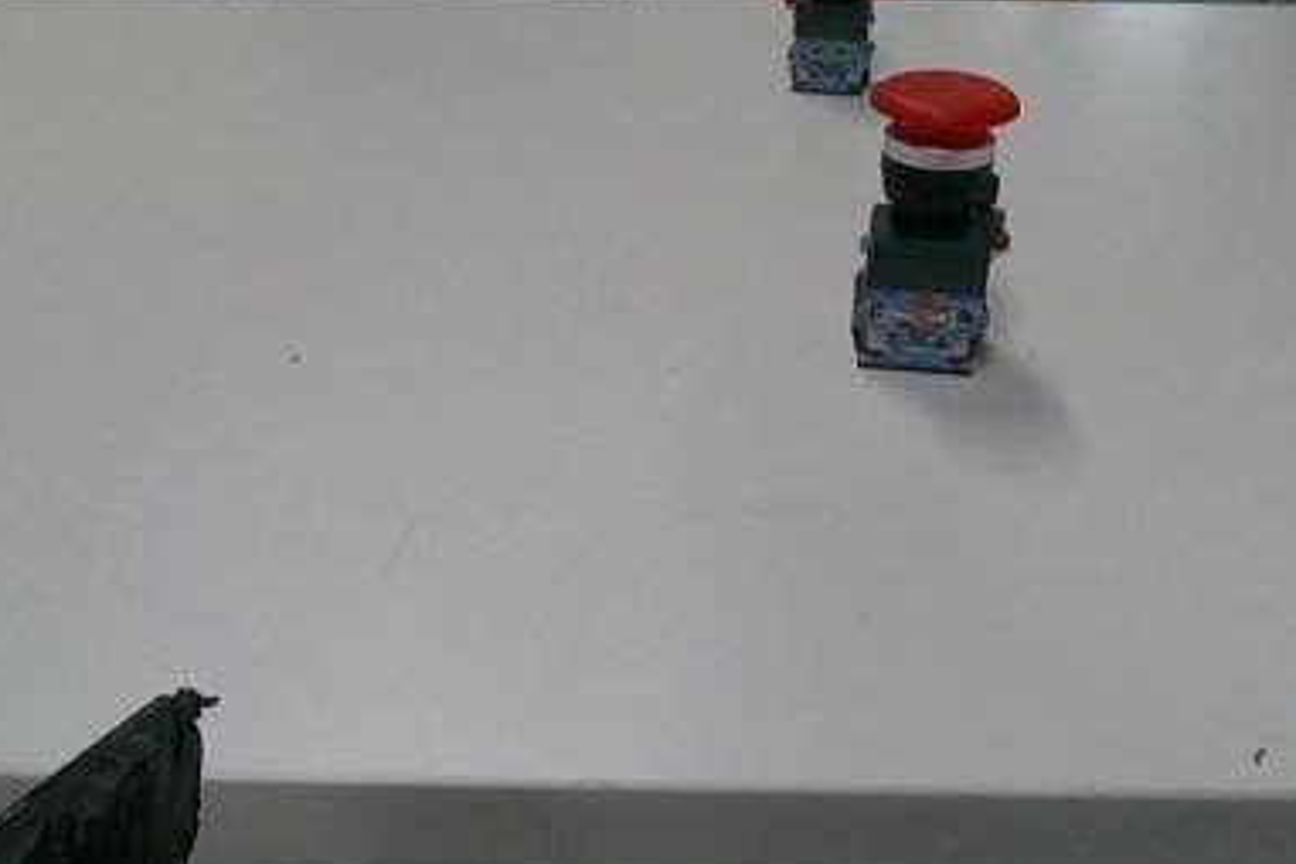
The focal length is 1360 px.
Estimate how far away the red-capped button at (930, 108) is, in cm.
34.2
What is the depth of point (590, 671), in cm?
26.8
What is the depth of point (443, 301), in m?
0.415
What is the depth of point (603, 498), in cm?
32.0
